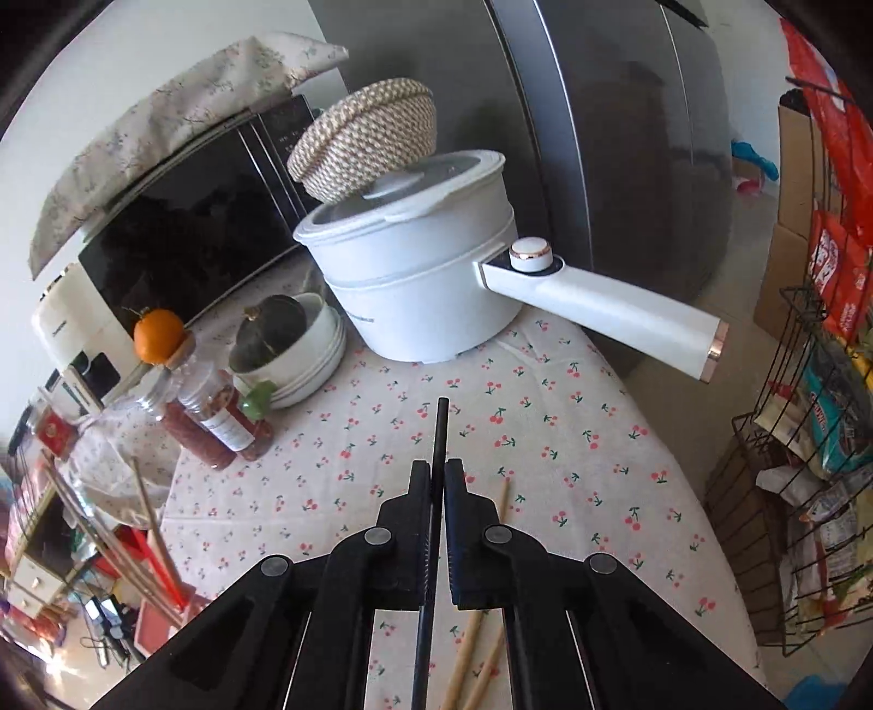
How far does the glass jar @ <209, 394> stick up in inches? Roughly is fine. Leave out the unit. 5
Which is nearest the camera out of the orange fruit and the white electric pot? white electric pot
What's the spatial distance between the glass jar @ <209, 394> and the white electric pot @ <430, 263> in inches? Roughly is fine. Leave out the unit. 10
